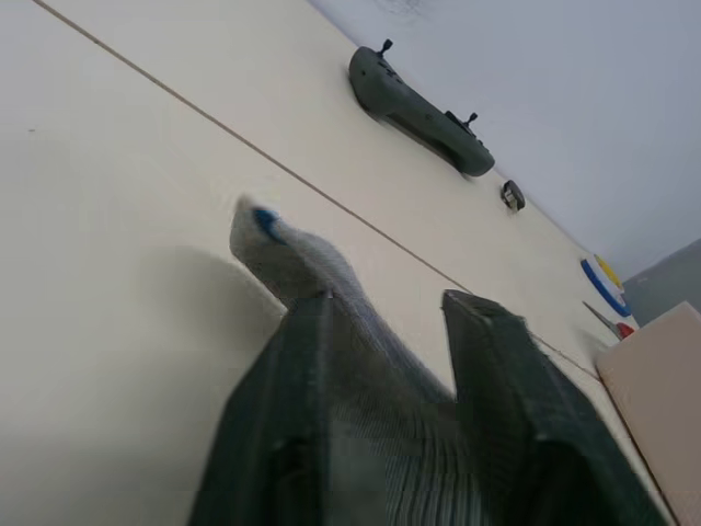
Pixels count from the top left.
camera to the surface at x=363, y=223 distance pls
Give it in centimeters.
About 25.3 cm.
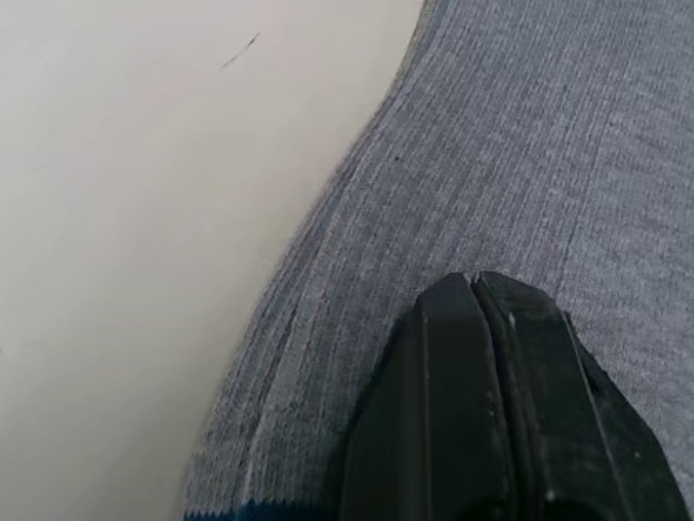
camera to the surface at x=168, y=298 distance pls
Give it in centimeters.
About 11.0 cm.
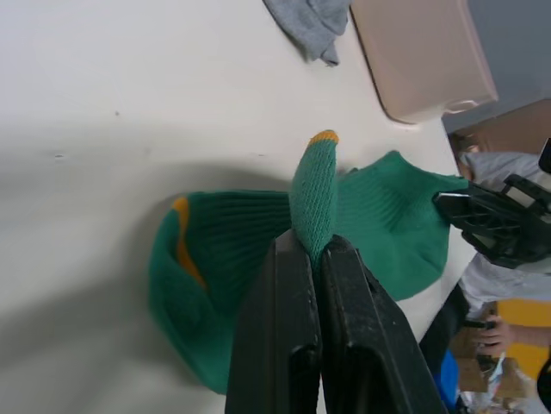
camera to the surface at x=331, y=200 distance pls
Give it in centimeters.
About 8.6 cm.
